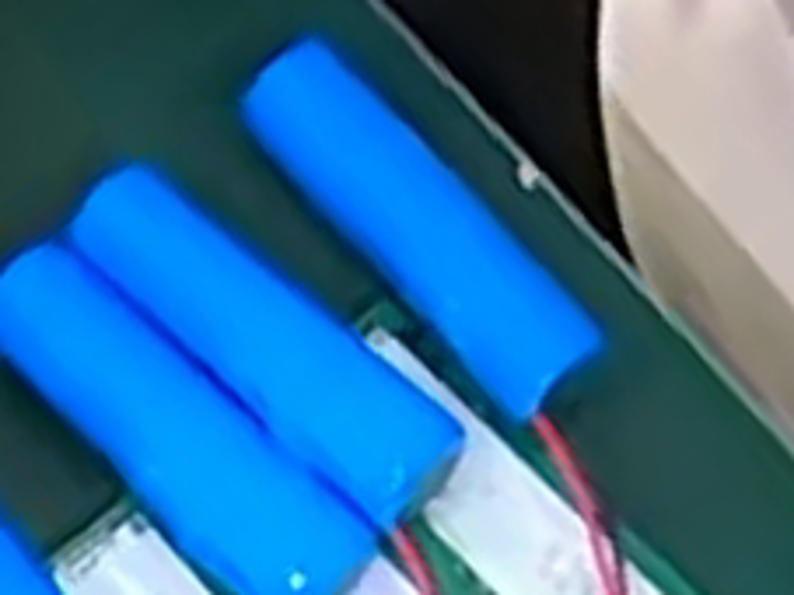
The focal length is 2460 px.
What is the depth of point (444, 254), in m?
0.36
